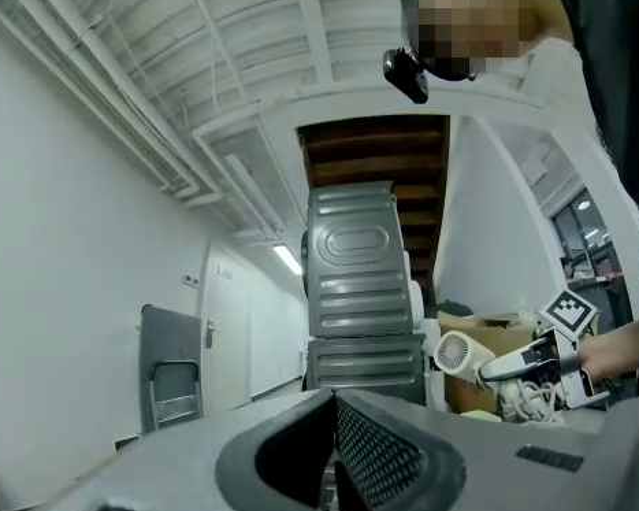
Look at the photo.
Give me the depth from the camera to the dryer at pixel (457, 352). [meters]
0.263 m
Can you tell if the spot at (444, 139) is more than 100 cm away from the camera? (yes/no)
Yes
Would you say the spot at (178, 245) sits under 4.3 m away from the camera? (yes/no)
Yes
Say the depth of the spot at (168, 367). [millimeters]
1279 mm
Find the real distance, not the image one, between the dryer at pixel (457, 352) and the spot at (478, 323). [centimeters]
87.4 cm
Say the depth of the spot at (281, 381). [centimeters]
347.4 cm
